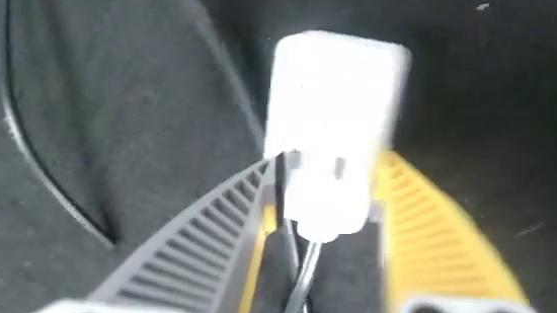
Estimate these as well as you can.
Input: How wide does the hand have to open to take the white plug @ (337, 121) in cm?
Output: 3.0
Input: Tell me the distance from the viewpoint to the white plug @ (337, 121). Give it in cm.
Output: 11.4
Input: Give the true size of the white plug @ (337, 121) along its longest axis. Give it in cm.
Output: 5.4
